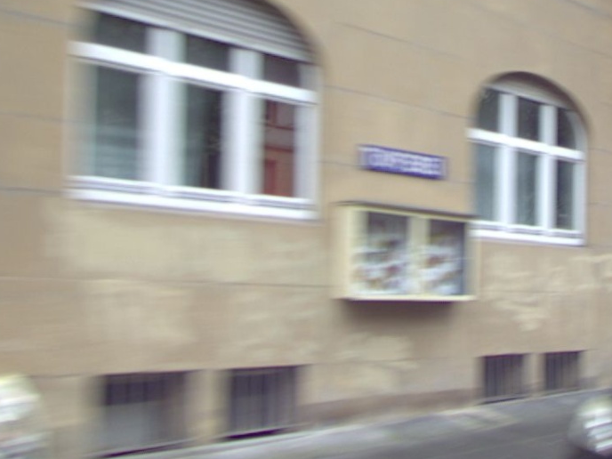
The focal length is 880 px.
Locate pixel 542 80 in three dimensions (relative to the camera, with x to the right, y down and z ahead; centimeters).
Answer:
(255, -154, 939)

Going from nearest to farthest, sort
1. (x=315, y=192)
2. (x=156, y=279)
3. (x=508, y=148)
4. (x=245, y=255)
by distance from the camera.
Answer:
(x=156, y=279)
(x=245, y=255)
(x=315, y=192)
(x=508, y=148)

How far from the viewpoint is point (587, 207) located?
32.3 ft

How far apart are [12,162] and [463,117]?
433 centimetres

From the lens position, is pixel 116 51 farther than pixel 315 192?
No

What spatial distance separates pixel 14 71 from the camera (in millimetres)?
5807

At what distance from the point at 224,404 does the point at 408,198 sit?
95.2 inches

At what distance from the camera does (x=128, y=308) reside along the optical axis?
6.25 meters

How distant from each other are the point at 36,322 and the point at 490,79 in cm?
514

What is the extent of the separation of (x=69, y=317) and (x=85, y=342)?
7.9 inches

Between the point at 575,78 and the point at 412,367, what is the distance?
389 cm

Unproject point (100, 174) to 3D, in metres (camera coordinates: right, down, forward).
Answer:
(-1.45, -0.37, 6.53)

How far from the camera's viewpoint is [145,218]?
6345mm

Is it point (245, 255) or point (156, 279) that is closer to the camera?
point (156, 279)

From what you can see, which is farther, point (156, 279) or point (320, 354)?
point (320, 354)

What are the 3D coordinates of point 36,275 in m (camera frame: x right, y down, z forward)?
(-1.71, 0.28, 5.85)

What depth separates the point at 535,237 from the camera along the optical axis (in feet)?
30.1

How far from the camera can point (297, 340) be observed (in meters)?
7.11

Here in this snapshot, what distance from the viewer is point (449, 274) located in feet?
26.9

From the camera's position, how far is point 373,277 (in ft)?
24.8

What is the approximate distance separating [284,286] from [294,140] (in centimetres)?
141

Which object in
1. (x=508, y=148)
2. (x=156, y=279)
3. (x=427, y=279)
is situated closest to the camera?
(x=156, y=279)

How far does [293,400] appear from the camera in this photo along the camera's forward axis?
7301 mm
